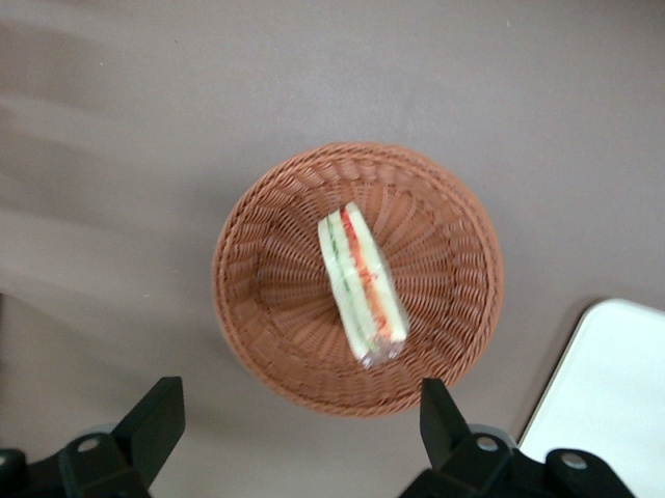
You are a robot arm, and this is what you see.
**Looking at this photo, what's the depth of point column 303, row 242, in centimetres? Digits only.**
43.4

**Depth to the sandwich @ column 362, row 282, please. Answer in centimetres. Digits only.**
36.2

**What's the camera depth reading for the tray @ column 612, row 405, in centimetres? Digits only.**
48.7

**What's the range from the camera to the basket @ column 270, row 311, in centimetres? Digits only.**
46.0

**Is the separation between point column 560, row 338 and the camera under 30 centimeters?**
no

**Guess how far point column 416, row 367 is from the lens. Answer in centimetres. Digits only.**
45.3

